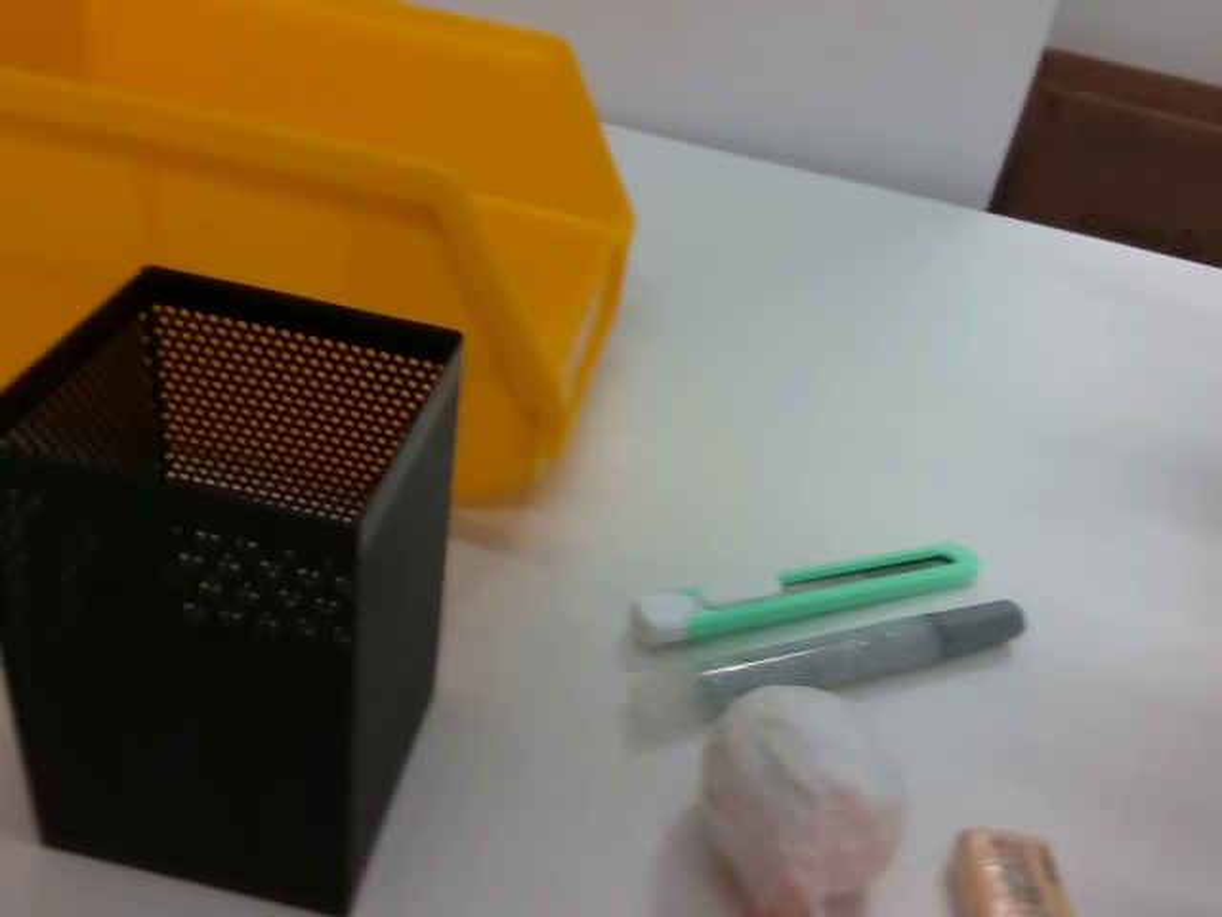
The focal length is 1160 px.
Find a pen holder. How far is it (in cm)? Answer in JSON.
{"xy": [231, 633], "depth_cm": 20.9}
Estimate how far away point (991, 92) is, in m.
0.670
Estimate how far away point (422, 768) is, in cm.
28.7
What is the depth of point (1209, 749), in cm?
33.8
